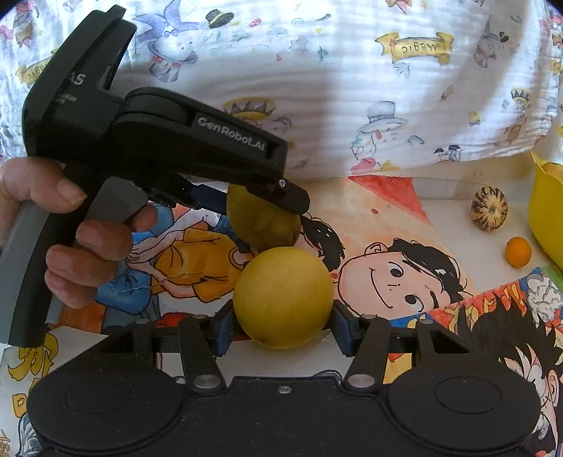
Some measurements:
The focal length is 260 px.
Is pixel column 346, row 301 less than 0.1 m out from the lens?
no
Please give distance of pixel column 112, row 161 from pixel column 312, row 142. Use metres.
0.147
What depth would a depth sensor at the camera report for pixel column 112, row 161? Use metres.
0.094
Estimate how far pixel column 285, row 288 lies from pixel column 346, row 301 in the physical scene. Use metres.
0.082
What distance is pixel column 285, row 288 from the camera at? Use metres.
0.111
Verify: pixel column 311, row 321 has smaller depth from the camera than pixel column 204, row 293.
yes
